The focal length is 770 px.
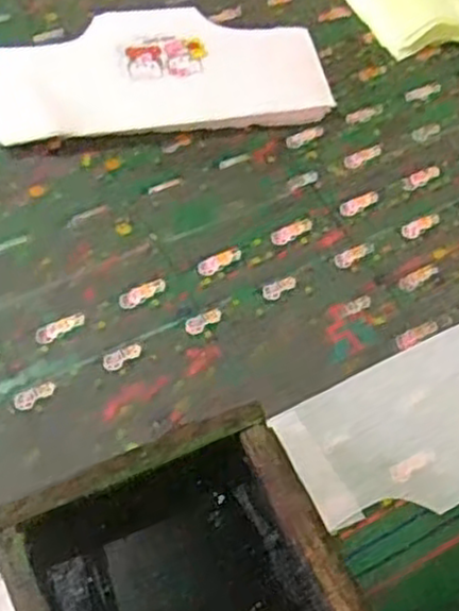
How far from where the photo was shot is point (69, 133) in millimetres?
820

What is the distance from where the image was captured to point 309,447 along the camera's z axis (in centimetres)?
61.1

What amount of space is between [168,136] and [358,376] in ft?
1.101

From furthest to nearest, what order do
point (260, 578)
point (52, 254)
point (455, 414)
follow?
point (52, 254) → point (455, 414) → point (260, 578)

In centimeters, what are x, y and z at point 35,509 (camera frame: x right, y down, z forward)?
(-13.2, 14.1, 53.1)

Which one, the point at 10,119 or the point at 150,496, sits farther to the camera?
the point at 10,119

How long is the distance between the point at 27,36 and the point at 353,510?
0.633 metres

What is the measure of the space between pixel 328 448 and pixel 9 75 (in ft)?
1.721

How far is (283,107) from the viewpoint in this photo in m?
0.839

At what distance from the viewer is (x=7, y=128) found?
809 mm

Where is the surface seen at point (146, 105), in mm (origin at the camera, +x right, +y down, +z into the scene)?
(-83, -202, 840)

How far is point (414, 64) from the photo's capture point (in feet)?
2.925

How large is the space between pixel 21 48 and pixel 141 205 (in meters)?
0.259

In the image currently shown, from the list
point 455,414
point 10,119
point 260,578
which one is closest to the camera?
point 260,578

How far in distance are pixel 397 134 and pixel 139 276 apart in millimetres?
324

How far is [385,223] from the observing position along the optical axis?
75.2 centimetres

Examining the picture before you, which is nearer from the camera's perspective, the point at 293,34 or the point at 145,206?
the point at 145,206

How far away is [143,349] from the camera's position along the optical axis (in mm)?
664

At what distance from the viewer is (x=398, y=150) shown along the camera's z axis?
81.6 centimetres

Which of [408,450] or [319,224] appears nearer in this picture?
[408,450]

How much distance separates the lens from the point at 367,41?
0.919 meters

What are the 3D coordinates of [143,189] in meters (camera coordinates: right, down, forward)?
(-0.080, -0.108, 0.774)

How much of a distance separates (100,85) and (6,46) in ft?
0.410
